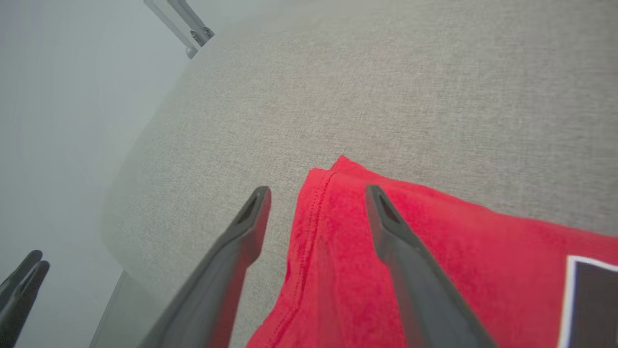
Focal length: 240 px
Tell me the distance between the camera and pixel (540, 95). Measure in centimeters. Leave out the unit.
16.5
depth of pixel (210, 261)
Measure in centimeters. Leave out the unit.
7.3
How far is pixel (235, 152) from pixel (540, 95) (centimeters)? Leave out the unit.
28.1
Do you think pixel (235, 152) or pixel (120, 138) is closer to the camera?
pixel (235, 152)
Let me know the depth of pixel (491, 12). Measure in centimeters. Leave out the unit.
21.6
distance camera pixel (328, 137)
Measure in centimeters. Leave out the unit.
23.1
Pixel (88, 33) — depth (centimeters)? Leave out the unit.
62.3
